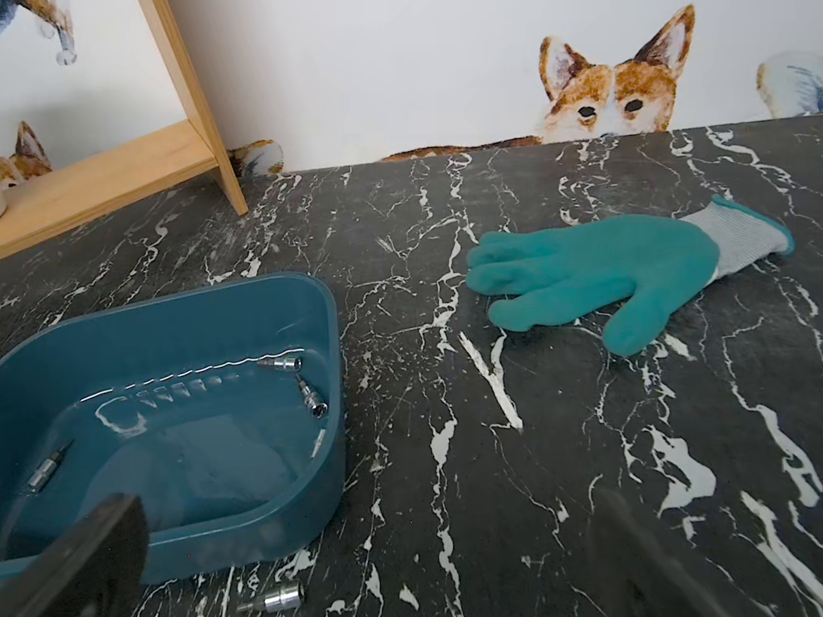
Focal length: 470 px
**I need the teal storage box located at (190,428) at the glove located at (650,261). Do I move it left or right in the picture?
A. left
B. right**
B

**For reaching the teal storage box located at (190,428), does the glove located at (650,261) go up or down in the picture?
A. down
B. up**
A

